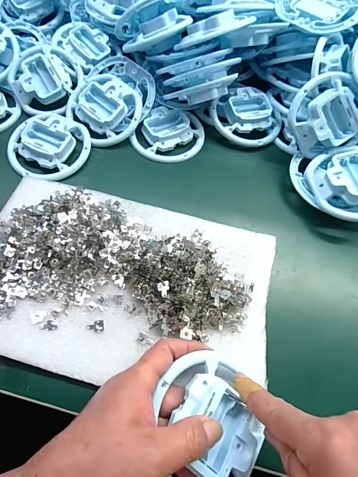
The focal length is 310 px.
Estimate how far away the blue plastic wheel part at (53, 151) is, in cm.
39.6
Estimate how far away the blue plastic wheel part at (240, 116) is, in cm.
43.4
